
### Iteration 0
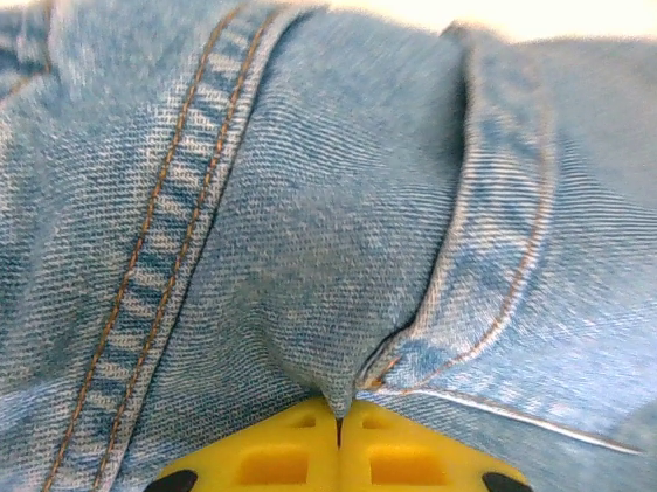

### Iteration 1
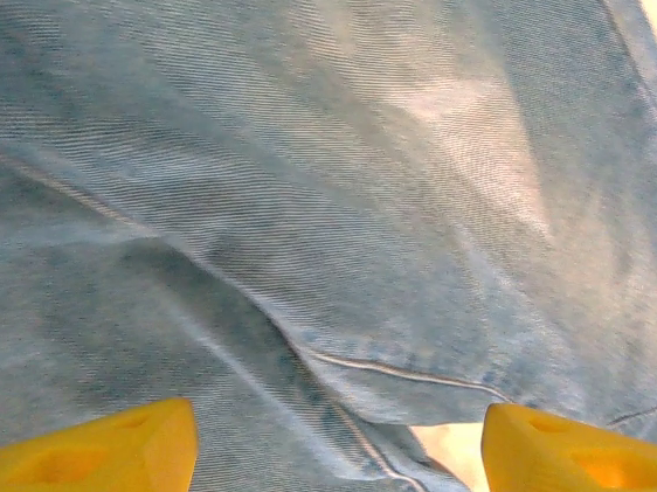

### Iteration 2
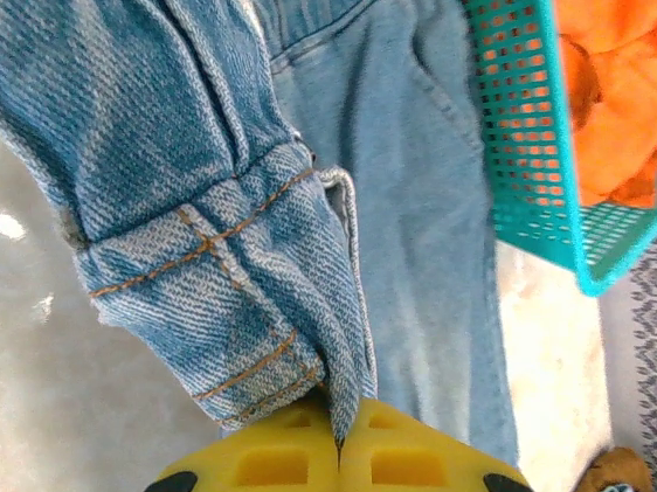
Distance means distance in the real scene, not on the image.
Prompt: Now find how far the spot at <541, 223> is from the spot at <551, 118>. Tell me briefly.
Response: Just about 9.1 cm.

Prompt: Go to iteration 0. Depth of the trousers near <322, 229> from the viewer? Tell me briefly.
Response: It's about 8.0 cm away.

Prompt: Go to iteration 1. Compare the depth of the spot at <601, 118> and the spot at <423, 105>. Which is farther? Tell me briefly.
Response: Farther: the spot at <601, 118>

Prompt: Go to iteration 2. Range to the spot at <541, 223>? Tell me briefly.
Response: 36.6 cm, roughly.

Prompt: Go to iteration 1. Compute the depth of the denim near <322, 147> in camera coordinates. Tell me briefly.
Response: Roughly 19.4 cm from the viewpoint.

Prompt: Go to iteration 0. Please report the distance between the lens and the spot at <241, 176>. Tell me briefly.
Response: Roughly 8.0 cm from the viewpoint.

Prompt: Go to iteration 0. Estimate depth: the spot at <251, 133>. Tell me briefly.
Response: 8.0 cm.

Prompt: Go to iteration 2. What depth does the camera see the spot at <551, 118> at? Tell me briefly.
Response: Somewhere near 30.8 cm.

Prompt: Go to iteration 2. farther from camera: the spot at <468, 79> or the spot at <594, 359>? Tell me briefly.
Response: The spot at <594, 359> is further away.

